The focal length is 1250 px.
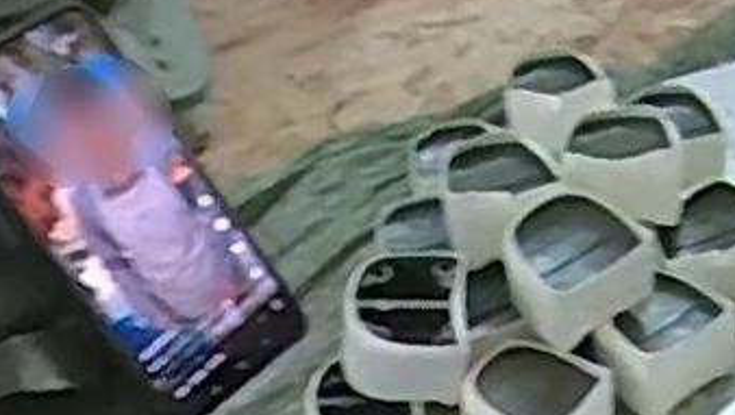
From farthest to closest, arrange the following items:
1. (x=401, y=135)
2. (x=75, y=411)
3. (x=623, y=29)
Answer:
1. (x=623, y=29)
2. (x=401, y=135)
3. (x=75, y=411)

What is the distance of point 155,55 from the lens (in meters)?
0.597

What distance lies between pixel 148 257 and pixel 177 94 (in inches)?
5.52

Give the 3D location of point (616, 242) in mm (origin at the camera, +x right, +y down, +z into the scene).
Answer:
(92, 13, 455)

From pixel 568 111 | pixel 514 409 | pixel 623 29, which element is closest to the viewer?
pixel 514 409

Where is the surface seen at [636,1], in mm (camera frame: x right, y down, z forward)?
(157, -121, 718)

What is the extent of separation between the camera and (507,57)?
678mm

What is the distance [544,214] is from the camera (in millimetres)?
473

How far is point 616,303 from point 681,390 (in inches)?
1.65

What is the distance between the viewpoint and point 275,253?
56.4cm

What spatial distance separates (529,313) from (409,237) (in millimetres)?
81

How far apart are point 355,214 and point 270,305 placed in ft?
0.257

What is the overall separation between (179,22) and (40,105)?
143 mm

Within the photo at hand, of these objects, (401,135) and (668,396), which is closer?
(668,396)

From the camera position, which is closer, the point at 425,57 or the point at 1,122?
the point at 1,122

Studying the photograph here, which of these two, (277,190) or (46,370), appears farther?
(277,190)

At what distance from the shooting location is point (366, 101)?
664mm

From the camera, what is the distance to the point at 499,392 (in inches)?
17.29

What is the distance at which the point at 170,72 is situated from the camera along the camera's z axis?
603mm

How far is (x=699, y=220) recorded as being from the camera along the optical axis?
498 mm

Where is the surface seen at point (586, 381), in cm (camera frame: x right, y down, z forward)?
(8.0, 6.4, 45.7)

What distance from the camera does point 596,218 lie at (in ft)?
1.526
